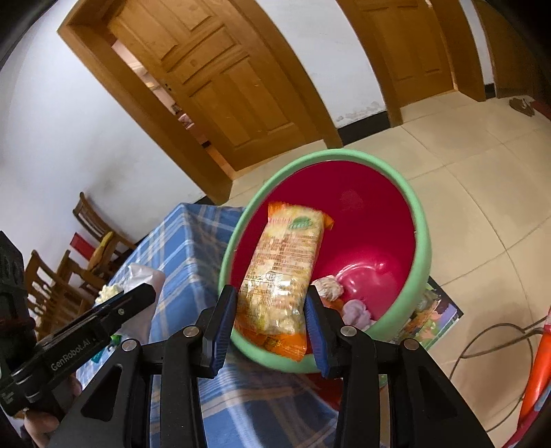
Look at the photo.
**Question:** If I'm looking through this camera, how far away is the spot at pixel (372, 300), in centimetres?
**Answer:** 36.2 centimetres

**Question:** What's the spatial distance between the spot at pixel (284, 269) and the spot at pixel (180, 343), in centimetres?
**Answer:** 7.0 centimetres

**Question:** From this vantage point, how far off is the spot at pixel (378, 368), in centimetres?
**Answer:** 6.1 centimetres

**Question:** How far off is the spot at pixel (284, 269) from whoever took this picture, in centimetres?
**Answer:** 12.0 centimetres

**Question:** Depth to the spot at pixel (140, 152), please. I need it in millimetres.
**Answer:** 1183 millimetres

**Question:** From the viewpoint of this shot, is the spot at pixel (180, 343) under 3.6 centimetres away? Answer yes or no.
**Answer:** no

